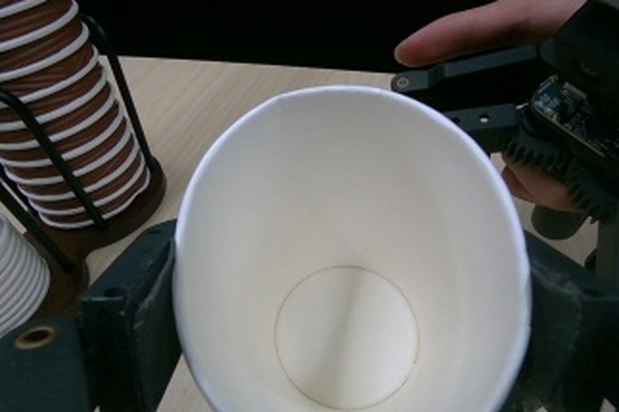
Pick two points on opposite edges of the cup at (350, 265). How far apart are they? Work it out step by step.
Real size ≈ 6.3 cm
Edge pixels: (177, 265), (527, 265)
Size in pixels = 527 - 177 = 350 px
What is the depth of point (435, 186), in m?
0.085
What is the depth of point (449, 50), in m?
0.177
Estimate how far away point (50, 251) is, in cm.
25.8
